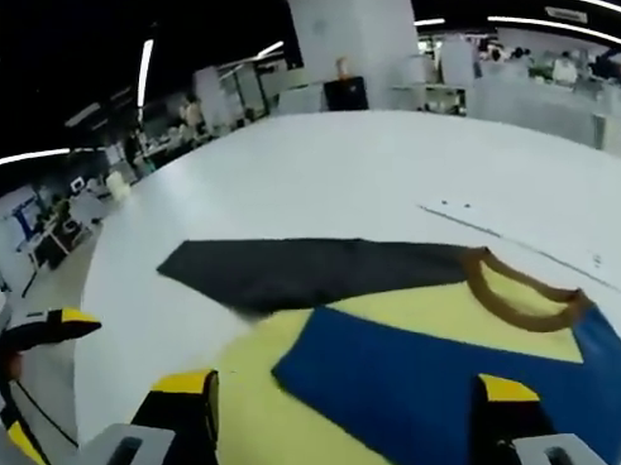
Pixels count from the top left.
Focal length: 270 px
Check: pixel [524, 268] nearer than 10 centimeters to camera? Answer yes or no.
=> No
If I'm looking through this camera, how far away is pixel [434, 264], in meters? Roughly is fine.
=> 0.25 meters
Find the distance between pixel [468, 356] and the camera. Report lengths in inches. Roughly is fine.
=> 6 inches
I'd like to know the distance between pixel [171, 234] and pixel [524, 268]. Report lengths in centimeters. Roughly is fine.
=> 58 centimeters
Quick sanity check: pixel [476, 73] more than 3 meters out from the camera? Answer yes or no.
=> No
